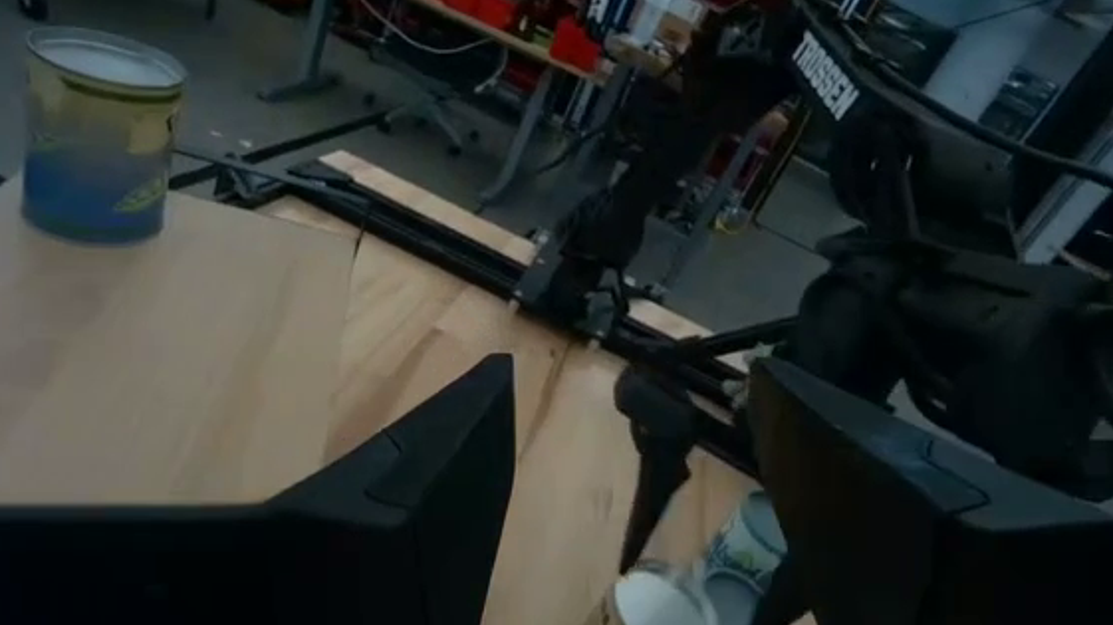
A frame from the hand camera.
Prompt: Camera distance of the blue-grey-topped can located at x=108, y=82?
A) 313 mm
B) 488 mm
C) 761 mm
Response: A

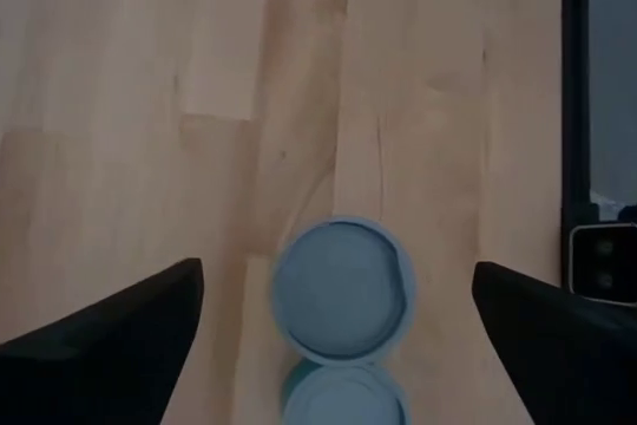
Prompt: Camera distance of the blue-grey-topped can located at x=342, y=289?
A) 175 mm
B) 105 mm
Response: A

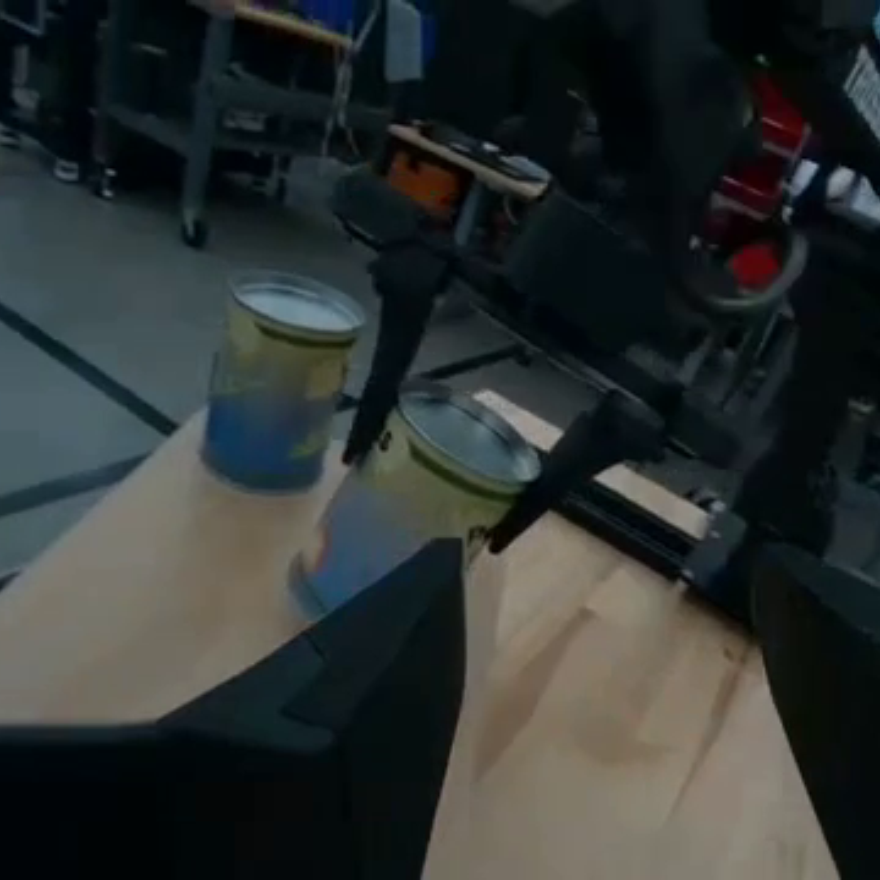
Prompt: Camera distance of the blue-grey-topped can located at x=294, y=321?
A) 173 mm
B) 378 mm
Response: B

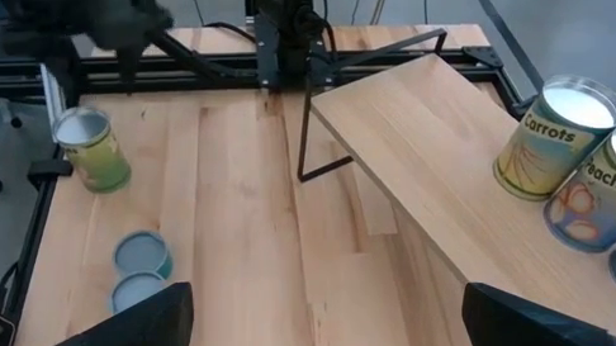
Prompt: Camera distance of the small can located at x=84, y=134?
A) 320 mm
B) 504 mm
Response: B

